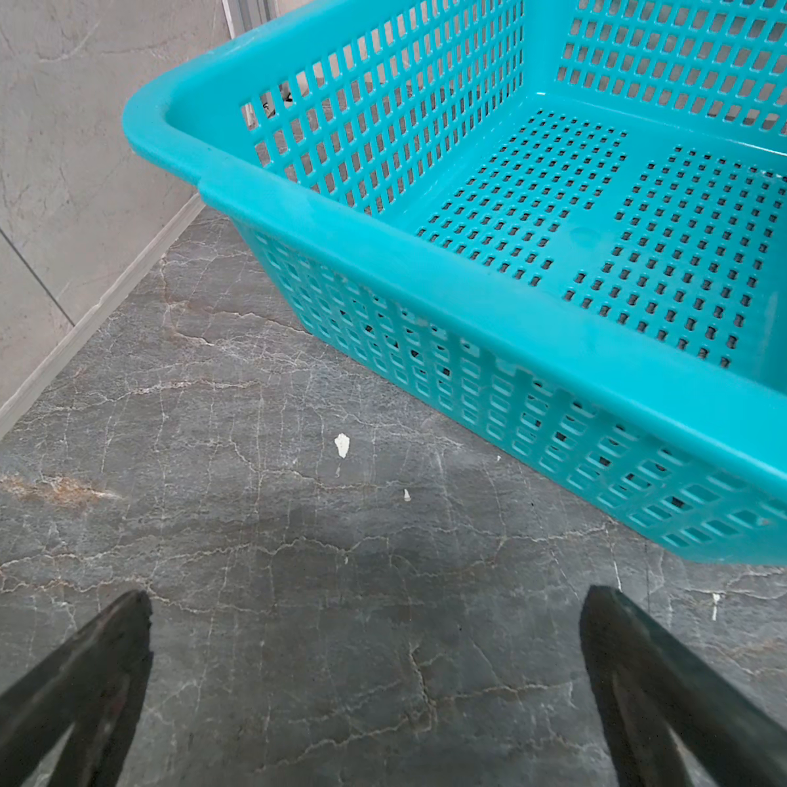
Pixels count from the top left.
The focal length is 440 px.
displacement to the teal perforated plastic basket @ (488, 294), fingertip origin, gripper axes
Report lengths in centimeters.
Along the gripper's own axes, the teal perforated plastic basket @ (488, 294) is offset from the fingertips by 2.4 centimeters right, 6.3 centimeters up and 2.1 centimeters forward.
